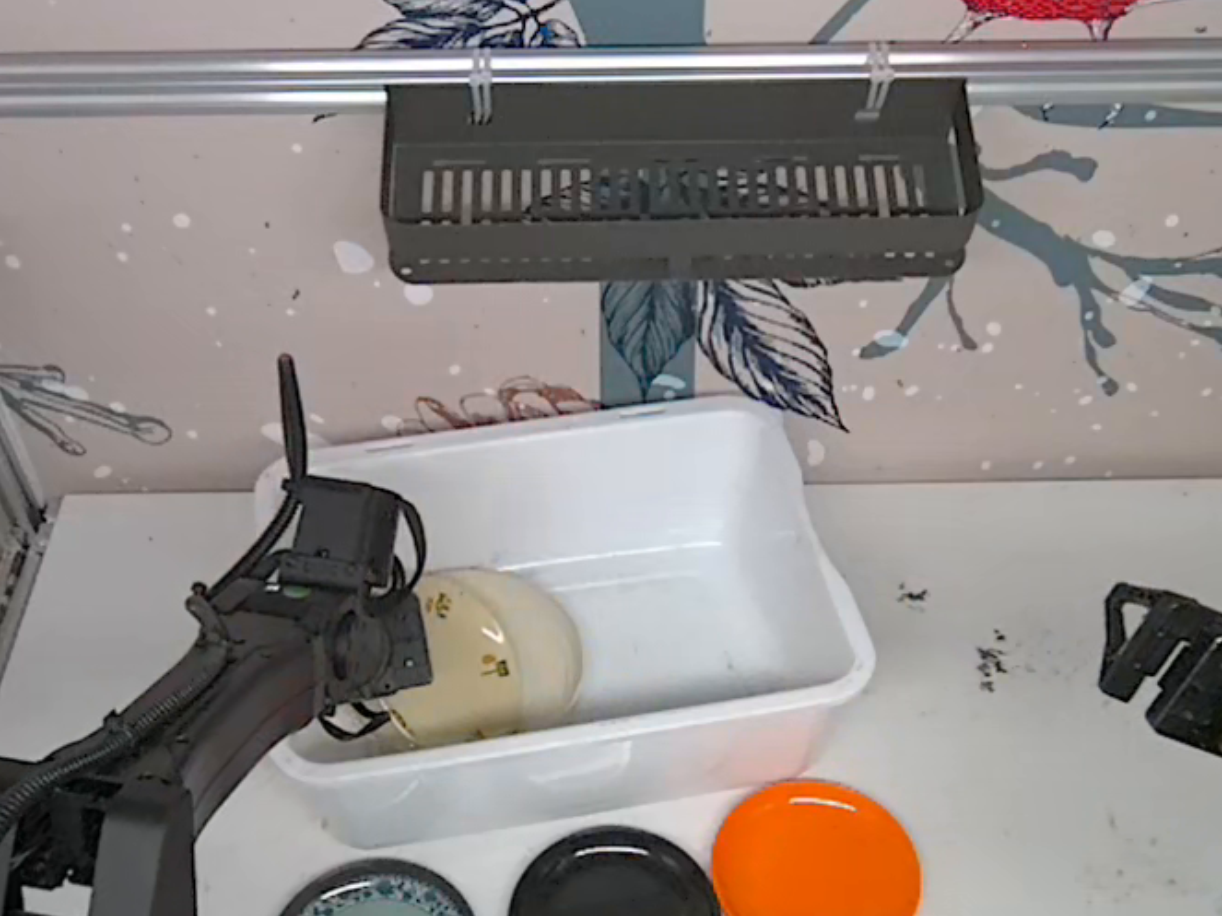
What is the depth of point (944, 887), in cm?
97.8
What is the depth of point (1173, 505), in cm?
125.2
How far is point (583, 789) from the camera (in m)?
1.05
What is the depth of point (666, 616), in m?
1.16
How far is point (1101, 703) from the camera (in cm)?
109.6
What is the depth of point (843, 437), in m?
1.26
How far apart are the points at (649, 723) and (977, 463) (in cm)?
54.8
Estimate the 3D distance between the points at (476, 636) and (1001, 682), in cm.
43.8
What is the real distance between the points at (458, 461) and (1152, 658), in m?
0.58
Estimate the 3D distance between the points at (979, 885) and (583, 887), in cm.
29.1
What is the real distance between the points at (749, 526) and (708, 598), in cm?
7.2
